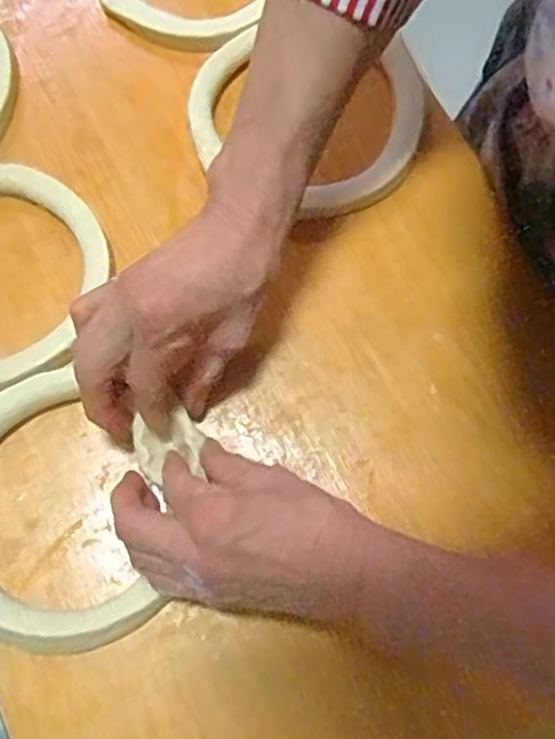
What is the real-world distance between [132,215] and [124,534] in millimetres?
217

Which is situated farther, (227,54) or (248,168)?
(227,54)

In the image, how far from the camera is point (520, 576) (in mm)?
396

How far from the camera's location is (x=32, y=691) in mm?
380

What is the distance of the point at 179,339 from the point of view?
353mm

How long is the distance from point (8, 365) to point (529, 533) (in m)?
0.314

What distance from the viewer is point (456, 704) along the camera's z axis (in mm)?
378

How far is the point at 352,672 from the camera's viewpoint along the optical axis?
0.392 meters

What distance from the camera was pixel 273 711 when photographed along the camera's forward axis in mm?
387

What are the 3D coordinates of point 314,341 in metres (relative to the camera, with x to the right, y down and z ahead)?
(0.022, -0.017, 0.447)

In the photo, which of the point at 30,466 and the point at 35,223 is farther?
the point at 35,223

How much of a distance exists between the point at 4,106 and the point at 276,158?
23.2 centimetres

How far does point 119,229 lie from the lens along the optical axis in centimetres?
46.3

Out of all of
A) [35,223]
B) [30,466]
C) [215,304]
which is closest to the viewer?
[215,304]

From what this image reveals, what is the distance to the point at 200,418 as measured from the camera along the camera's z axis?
0.427m

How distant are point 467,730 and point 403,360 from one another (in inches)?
8.10

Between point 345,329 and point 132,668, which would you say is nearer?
point 132,668

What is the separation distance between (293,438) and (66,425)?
0.136m

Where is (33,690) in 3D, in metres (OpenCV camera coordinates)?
(-0.133, 0.175, 0.380)

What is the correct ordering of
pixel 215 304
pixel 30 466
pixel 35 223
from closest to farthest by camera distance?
pixel 215 304
pixel 30 466
pixel 35 223

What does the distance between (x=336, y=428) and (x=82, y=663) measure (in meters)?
0.195

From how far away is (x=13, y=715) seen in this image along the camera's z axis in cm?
37.7

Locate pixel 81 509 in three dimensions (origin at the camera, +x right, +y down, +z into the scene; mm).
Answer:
(-114, 81, 407)
